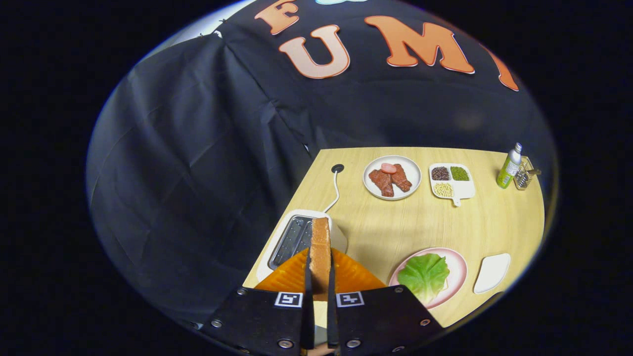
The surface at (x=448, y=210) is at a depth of 366 millimetres.
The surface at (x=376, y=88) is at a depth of 542 millimetres.
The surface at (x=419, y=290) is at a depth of 232 millimetres.
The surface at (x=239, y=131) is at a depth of 811 millimetres.
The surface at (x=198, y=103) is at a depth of 562 millimetres.
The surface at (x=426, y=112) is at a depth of 508 millimetres.
